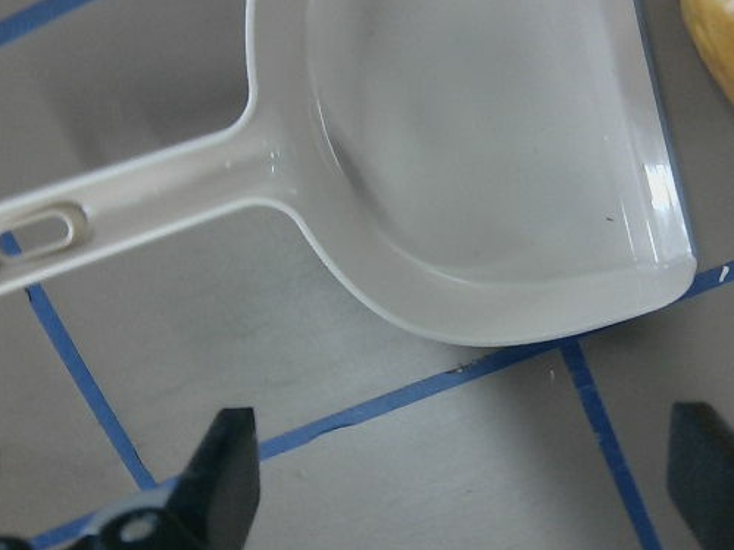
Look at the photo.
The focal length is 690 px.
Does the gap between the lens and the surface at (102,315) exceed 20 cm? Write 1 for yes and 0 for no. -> 1
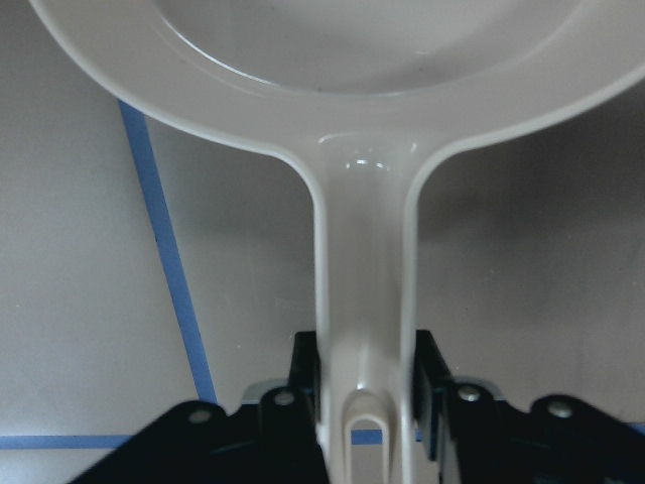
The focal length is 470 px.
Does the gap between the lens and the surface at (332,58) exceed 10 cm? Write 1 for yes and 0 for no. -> 1
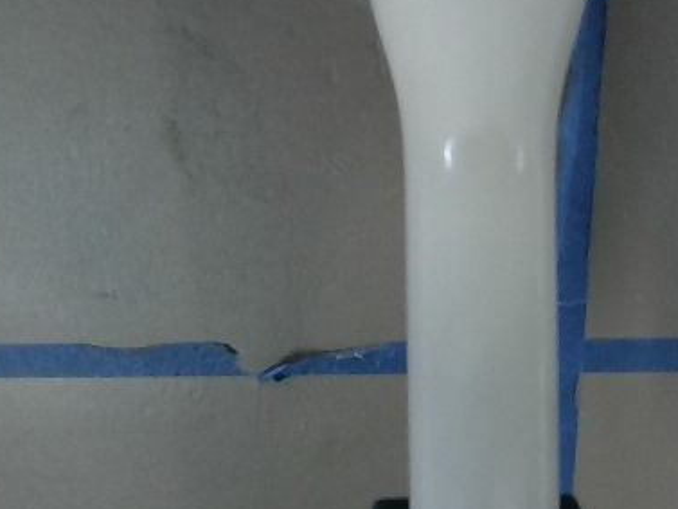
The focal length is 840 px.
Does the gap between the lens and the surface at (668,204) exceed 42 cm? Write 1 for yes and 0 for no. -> 0
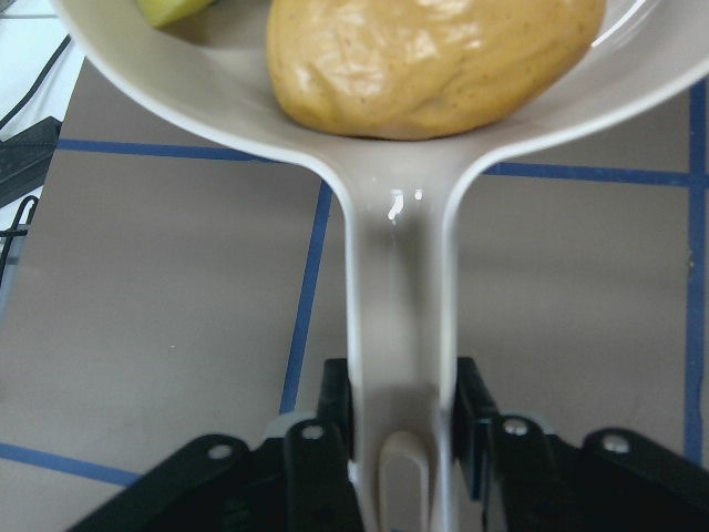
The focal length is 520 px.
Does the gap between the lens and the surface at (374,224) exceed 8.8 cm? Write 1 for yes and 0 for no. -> 1
